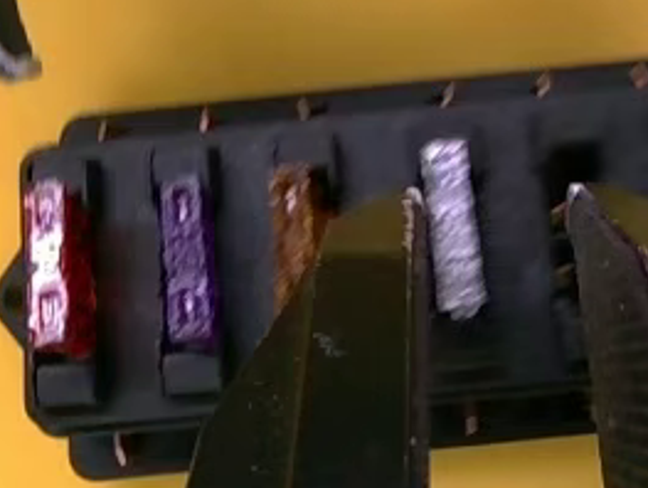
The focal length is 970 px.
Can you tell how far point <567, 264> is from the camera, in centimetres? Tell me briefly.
Somewhere near 11.6 cm.
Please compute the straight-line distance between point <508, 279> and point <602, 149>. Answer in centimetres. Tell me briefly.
Roughly 2.0 cm in a straight line.
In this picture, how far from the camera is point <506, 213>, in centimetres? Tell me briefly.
Estimated at 11.7 cm.
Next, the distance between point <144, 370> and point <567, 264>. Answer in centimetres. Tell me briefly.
roughly 5.2 cm
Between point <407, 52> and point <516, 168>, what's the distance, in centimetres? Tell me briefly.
Estimated: 3.5 cm.
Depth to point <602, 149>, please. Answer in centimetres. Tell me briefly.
I'd estimate 11.7 cm.
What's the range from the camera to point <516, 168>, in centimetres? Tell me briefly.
I'd estimate 11.8 cm.
